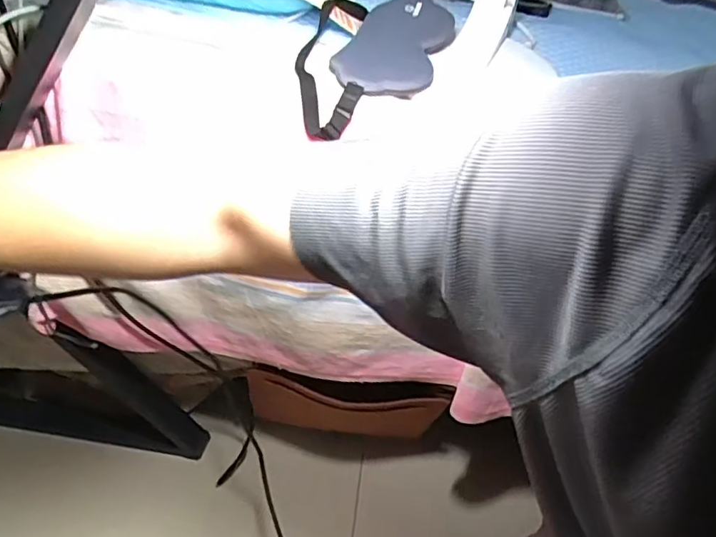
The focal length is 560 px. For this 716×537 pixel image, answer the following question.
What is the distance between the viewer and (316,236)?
0.300 meters

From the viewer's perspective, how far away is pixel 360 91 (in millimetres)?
476

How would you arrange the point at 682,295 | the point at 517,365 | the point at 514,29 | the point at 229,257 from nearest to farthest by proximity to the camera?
the point at 682,295, the point at 517,365, the point at 229,257, the point at 514,29

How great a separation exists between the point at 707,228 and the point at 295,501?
28.31 inches

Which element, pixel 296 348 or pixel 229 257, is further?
pixel 296 348

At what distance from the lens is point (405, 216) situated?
0.263 m

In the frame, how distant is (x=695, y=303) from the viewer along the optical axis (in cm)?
18.2

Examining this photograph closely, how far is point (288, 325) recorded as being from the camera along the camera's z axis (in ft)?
2.048

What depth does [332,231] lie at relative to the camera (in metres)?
0.292

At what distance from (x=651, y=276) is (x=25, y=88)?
1.648ft

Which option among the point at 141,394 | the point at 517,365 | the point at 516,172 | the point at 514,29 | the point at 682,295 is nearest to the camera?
the point at 682,295

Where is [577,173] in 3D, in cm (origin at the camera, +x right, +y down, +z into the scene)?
(8.5, -3.7, 21.3)

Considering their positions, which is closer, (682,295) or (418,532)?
(682,295)

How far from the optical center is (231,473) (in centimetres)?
81.5

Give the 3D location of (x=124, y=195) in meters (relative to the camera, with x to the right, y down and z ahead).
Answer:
(-0.237, -0.075, 0.569)

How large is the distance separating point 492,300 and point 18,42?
481 mm

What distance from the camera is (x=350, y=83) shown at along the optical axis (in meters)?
0.480

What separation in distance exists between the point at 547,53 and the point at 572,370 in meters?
0.526

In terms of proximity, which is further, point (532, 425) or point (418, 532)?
point (418, 532)

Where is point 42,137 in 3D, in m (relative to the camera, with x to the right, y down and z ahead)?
(-0.302, -0.125, 0.536)

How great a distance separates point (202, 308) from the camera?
0.651 metres

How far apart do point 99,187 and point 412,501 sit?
0.606 metres

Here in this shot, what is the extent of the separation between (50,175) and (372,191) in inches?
11.66
